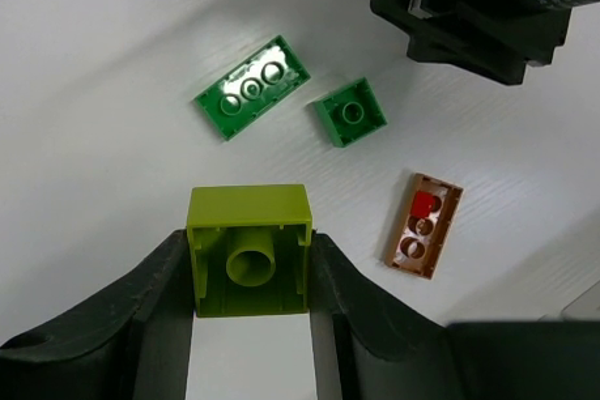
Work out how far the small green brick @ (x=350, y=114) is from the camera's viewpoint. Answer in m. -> 0.313 m.
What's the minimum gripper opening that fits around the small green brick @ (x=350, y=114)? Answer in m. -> Just about 0.035 m.
